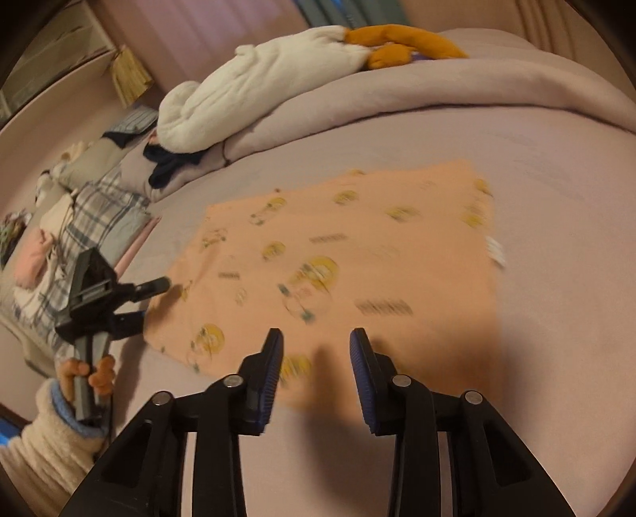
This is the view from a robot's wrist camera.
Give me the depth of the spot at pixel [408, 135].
Depth: 28.3 centimeters.
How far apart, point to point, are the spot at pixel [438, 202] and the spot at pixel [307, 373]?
I get 17.2 centimeters.
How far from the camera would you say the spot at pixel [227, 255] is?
I'd estimate 26.0 centimeters.
